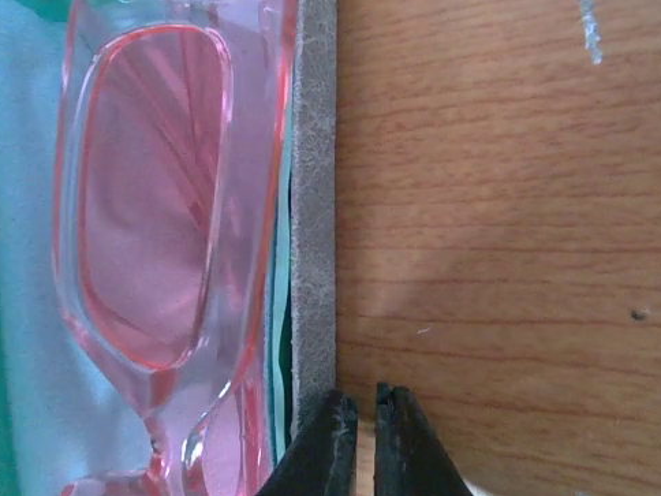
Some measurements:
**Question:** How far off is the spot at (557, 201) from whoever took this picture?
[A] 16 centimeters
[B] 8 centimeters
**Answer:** [B] 8 centimeters

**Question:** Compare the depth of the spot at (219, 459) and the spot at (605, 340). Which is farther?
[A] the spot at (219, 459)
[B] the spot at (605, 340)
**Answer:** [A] the spot at (219, 459)

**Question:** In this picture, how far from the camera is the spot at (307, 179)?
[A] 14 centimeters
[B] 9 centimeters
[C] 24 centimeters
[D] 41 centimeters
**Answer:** [B] 9 centimeters

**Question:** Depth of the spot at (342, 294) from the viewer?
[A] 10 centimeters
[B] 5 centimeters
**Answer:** [A] 10 centimeters

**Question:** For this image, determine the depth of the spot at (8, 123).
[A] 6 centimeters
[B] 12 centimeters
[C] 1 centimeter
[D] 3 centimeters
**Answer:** [B] 12 centimeters

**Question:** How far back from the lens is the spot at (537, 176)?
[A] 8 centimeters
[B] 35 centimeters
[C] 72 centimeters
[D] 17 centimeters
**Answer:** [A] 8 centimeters

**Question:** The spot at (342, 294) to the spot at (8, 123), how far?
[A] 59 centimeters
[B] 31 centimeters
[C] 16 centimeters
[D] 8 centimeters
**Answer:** [D] 8 centimeters

